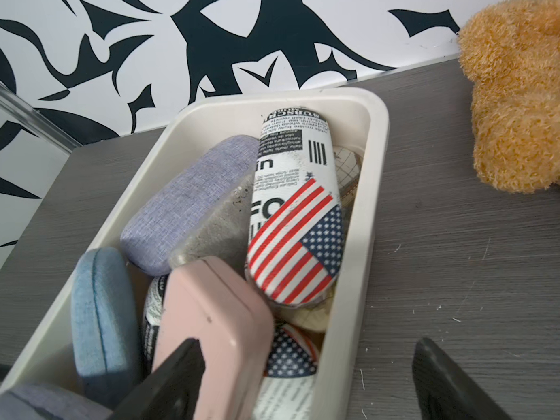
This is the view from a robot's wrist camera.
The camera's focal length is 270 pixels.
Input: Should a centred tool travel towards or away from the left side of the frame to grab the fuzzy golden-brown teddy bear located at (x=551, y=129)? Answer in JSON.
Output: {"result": "away from"}
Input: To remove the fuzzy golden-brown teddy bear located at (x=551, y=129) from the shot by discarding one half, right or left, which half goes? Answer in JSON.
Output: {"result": "right"}
